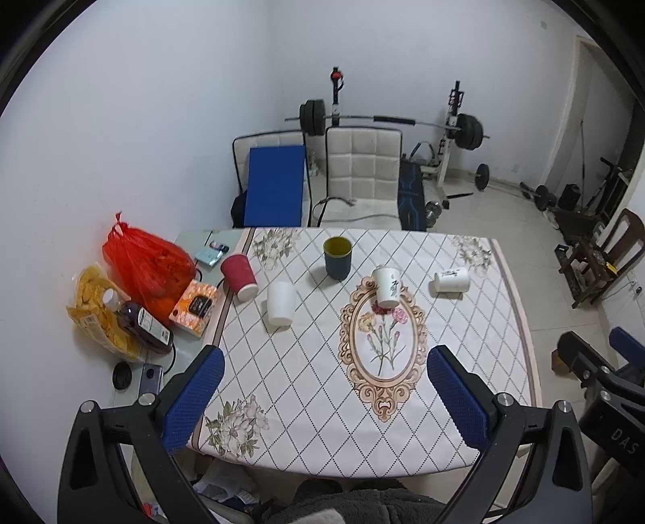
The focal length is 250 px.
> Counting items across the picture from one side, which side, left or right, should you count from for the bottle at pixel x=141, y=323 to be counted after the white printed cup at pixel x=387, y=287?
right
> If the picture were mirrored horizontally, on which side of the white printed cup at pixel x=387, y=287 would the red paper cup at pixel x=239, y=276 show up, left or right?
right
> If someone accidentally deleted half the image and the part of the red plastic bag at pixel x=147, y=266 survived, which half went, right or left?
right
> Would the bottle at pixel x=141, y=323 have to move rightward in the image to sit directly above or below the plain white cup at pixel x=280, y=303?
yes
